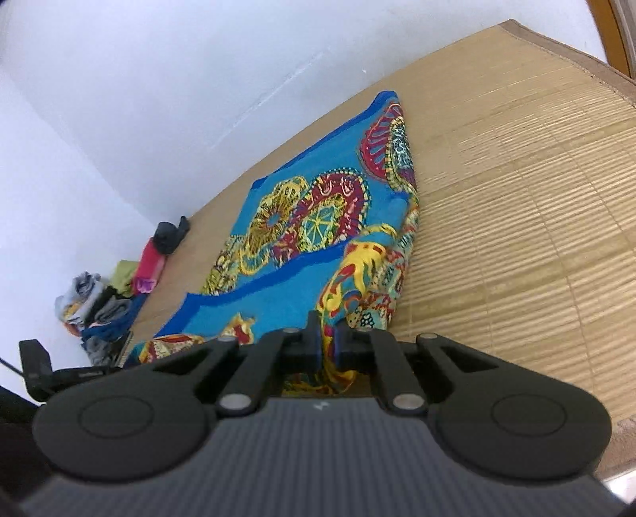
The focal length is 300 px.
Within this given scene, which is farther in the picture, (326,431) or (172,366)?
(172,366)

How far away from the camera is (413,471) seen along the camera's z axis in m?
0.041

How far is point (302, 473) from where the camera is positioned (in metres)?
0.041

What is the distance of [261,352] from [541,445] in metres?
0.080

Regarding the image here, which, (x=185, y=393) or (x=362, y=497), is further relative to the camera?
(x=185, y=393)

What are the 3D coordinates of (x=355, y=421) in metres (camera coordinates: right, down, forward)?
(0.007, 0.030, 0.055)

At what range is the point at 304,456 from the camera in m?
0.046

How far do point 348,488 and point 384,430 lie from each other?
1.6 cm

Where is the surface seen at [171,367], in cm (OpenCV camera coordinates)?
(-4.6, 2.8, 7.7)

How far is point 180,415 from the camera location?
52 mm

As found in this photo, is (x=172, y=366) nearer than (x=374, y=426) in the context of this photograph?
No

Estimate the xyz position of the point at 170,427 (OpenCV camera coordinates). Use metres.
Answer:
(-0.031, 0.032, 0.048)

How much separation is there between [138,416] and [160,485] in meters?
0.021

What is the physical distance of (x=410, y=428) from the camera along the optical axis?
5.2cm

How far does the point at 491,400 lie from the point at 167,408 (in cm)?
7.4

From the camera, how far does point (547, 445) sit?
0.126ft

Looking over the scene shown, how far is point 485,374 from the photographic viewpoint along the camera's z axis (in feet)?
0.217

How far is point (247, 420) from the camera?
0.179 ft

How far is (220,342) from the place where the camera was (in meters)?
0.093

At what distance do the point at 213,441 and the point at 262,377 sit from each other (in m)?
0.026

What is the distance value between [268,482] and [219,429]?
0.056 feet
